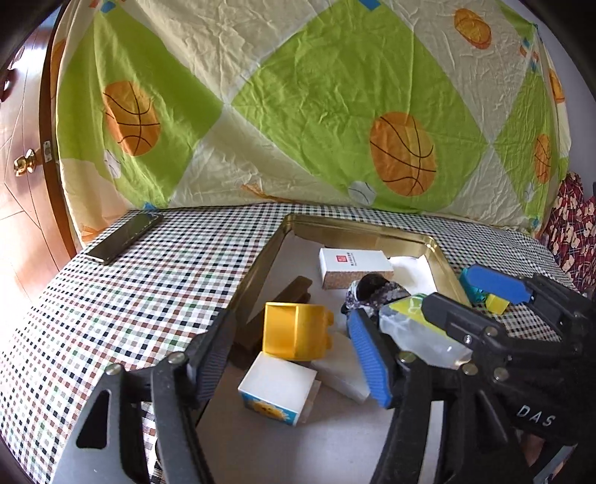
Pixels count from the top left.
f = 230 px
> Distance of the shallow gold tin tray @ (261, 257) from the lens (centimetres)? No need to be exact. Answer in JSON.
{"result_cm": 22}
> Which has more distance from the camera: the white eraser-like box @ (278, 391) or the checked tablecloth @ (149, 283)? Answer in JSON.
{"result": "checked tablecloth"}
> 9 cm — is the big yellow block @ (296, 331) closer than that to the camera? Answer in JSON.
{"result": false}
